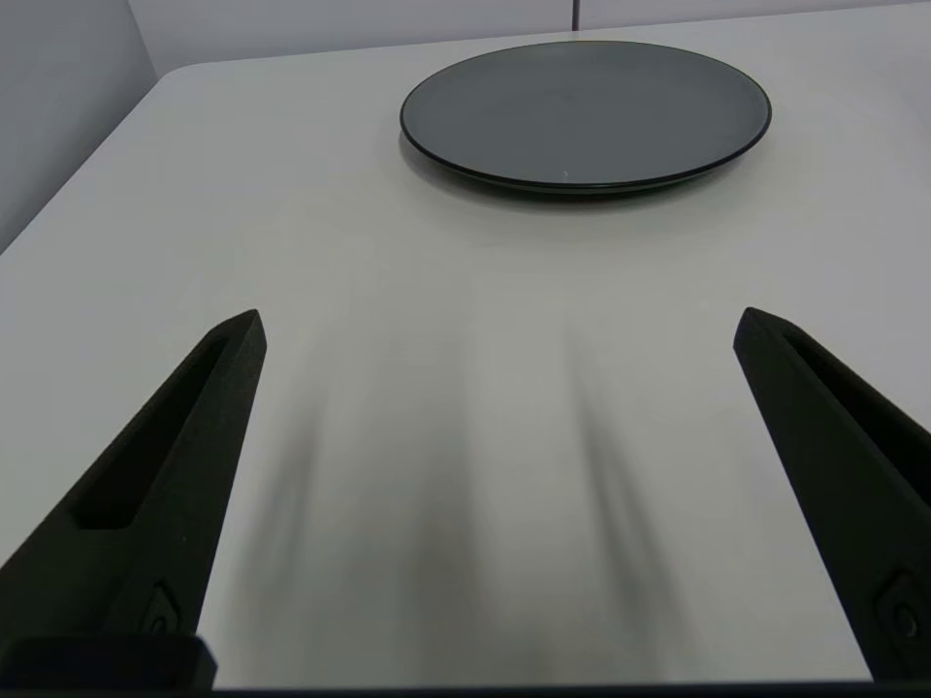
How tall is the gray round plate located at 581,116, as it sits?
2.1 cm

